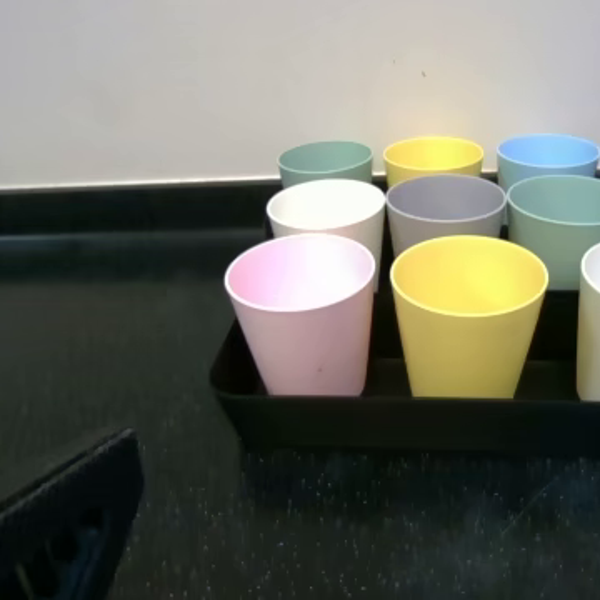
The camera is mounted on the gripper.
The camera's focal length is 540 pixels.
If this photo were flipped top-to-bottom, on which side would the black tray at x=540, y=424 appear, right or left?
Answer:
right
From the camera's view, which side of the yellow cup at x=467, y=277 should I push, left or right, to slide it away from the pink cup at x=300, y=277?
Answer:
left
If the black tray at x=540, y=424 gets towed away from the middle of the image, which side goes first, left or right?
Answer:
right
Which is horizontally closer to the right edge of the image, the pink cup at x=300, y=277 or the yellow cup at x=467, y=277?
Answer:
the yellow cup
